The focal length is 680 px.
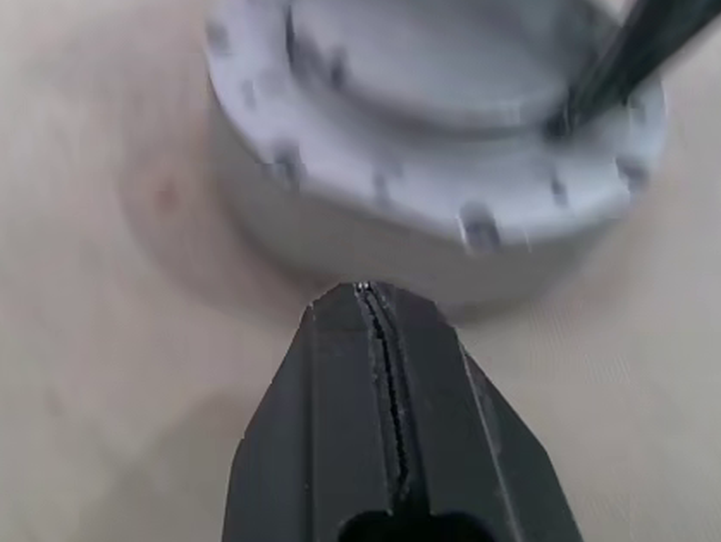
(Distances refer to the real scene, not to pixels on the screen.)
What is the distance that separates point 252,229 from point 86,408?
0.050 m

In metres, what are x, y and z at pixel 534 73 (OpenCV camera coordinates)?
(0.035, -0.040, 0.140)

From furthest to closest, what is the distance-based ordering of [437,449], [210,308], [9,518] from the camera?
[210,308] → [9,518] → [437,449]

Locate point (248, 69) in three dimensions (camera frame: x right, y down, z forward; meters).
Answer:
(-0.023, -0.042, 0.138)

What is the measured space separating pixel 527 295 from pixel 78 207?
0.333ft

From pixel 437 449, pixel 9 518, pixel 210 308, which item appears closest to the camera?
pixel 437 449

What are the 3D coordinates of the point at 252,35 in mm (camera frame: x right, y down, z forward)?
(-23, -51, 144)

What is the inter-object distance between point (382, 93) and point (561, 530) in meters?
0.091

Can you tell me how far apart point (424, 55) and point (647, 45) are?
0.041m

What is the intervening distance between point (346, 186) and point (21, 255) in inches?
2.89

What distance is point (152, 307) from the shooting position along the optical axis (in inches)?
5.49

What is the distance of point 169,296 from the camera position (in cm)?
14.2

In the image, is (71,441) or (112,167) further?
(112,167)

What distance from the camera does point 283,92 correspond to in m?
0.136

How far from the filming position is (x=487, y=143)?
0.134m

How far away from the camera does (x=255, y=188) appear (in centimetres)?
13.4

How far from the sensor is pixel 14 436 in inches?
4.67

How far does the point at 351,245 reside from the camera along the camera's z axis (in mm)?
133

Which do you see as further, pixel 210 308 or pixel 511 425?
pixel 210 308

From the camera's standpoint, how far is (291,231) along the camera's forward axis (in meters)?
0.137

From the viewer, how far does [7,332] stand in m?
0.130

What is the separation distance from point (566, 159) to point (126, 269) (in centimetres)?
9.4

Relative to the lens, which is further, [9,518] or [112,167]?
[112,167]
